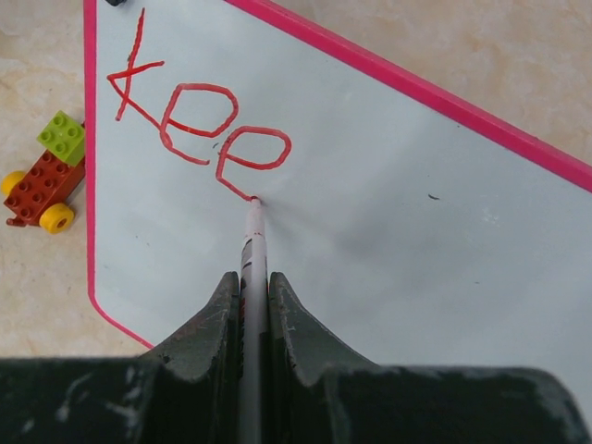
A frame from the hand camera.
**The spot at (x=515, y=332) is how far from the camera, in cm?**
about 17.8 cm

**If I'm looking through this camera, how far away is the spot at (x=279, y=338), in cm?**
about 8.2 cm

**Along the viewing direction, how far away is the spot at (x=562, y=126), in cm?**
about 37.2 cm

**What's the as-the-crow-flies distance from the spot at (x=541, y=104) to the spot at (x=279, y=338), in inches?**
about 15.4 in

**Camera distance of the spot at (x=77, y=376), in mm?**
about 31 mm

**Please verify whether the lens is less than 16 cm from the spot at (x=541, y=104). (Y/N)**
N

